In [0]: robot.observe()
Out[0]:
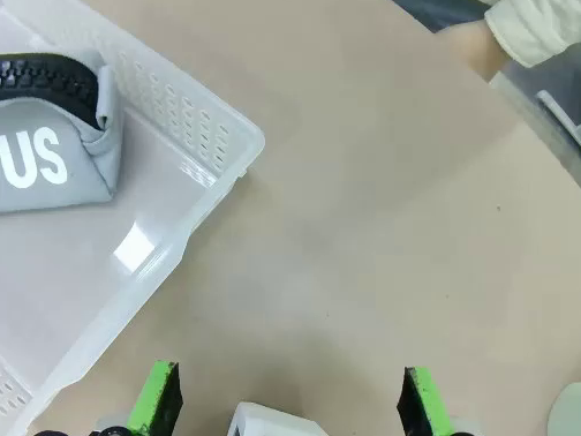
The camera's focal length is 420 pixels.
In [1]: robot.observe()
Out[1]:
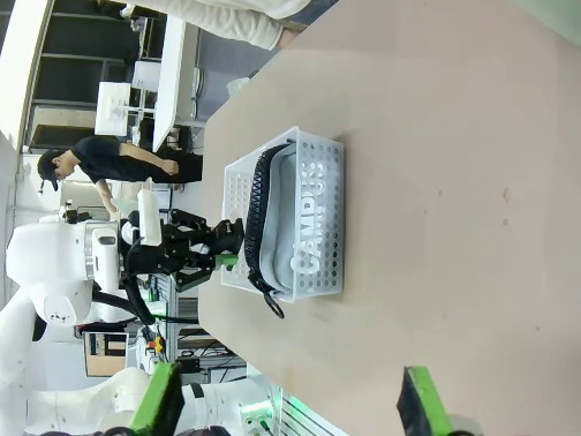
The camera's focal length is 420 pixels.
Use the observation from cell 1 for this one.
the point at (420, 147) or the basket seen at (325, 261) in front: The point at (420, 147).
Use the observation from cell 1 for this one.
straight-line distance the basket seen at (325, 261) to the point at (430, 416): 0.426 meters.
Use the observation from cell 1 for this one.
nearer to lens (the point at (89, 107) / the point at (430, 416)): The point at (430, 416).
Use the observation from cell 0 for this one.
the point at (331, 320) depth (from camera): 0.237 meters.
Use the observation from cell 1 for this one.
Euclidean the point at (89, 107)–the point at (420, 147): 5.242 meters.
